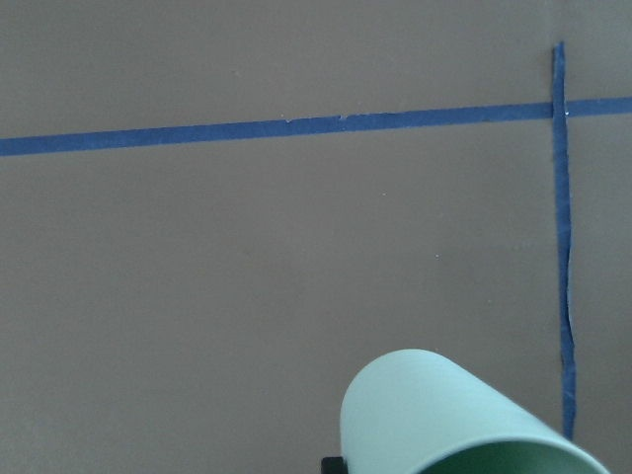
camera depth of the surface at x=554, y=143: 312 mm
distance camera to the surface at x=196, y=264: 307 mm
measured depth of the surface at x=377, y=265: 312 mm
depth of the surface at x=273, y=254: 309 mm
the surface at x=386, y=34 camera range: 305 mm
